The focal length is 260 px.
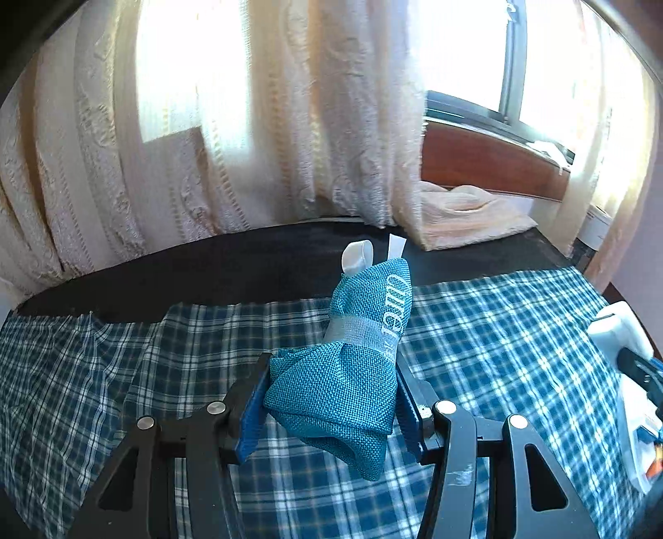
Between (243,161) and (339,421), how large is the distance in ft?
0.80

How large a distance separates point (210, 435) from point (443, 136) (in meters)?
0.42

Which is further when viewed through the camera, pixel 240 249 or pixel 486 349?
pixel 240 249

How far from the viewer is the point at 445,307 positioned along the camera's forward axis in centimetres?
25.7

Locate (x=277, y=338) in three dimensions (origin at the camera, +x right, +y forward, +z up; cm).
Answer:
(-5.0, 22.2, -4.2)

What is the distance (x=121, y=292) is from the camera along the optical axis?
248 millimetres

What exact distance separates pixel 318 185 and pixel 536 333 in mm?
298

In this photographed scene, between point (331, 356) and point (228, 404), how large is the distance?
41 mm

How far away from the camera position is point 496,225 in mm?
370

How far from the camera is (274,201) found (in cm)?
29.2

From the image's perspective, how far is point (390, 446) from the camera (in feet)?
0.51

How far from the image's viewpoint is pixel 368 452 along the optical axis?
75mm

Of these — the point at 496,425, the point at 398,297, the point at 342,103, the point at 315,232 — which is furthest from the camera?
the point at 315,232

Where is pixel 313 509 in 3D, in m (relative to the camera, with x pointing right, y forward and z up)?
(-0.013, 0.121, -0.142)

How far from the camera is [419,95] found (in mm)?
186

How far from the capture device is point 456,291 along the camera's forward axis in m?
0.28

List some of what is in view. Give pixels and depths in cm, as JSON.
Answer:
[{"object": "teal pouch", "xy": [352, 373], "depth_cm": 8.7}]

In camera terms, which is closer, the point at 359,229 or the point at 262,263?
the point at 262,263
